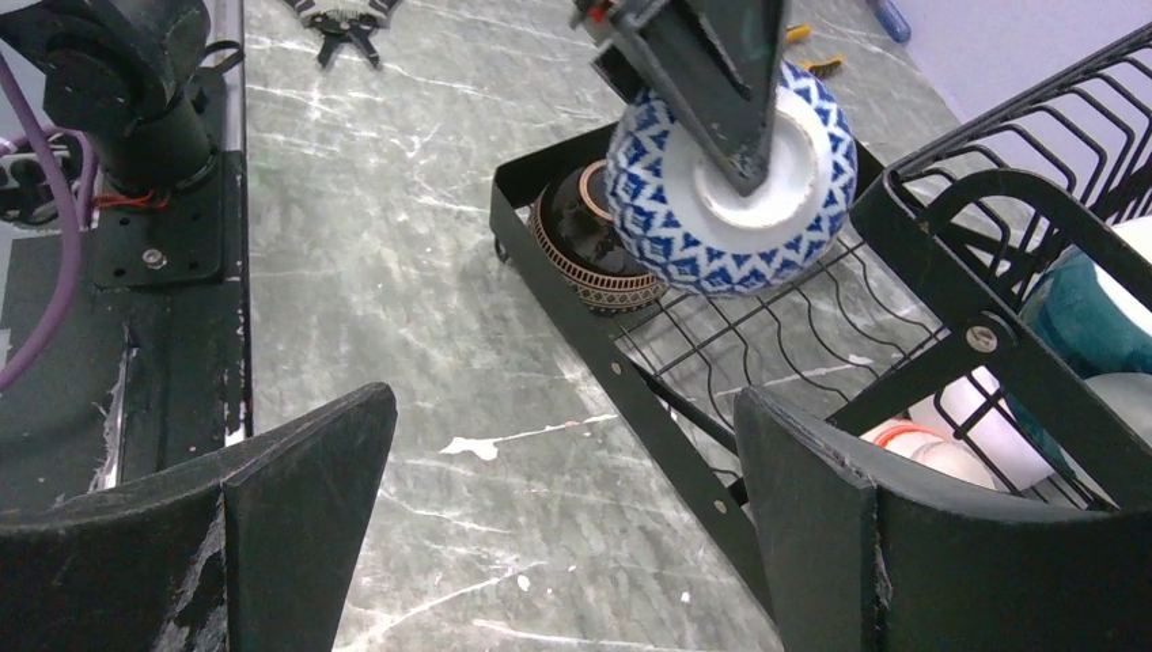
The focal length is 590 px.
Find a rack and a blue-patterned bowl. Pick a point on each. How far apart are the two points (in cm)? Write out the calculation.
Rack: pixel (1014, 189), depth ~ 14.8 cm
Blue-patterned bowl: pixel (726, 243), depth ~ 24.5 cm
Gap in the image plane ~ 5.1 cm
Depth gap = 24.5 - 14.8 = 9.7 cm
Distance = sqrt(gap in the image plane**2 + depth gap**2) = sqrt(5.1**2 + 9.7**2) = 11.0 cm
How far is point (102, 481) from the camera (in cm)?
30.7
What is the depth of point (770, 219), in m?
0.24
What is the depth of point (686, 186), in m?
0.24
